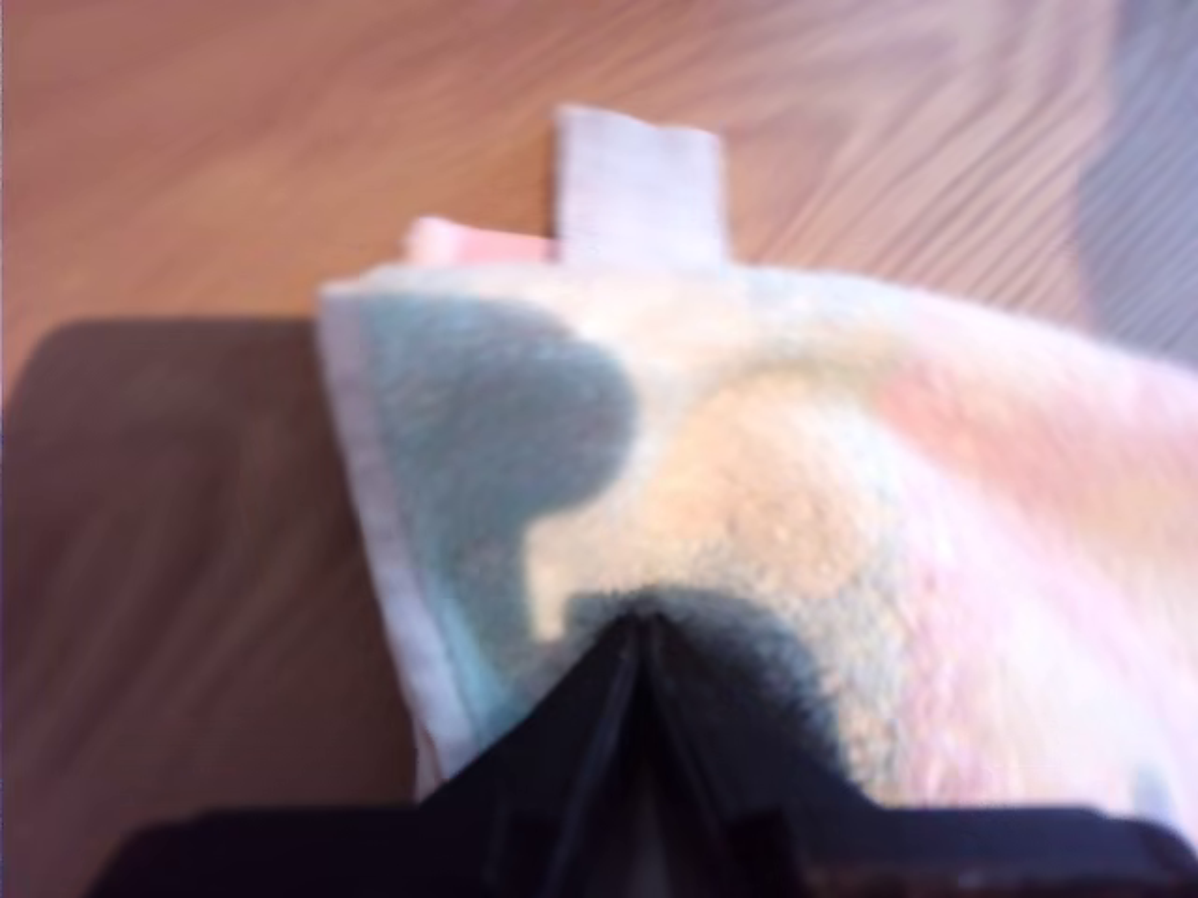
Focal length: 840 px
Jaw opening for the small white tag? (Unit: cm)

3.2 cm

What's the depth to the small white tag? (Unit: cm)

15.4 cm

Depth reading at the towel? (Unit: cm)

13.5 cm

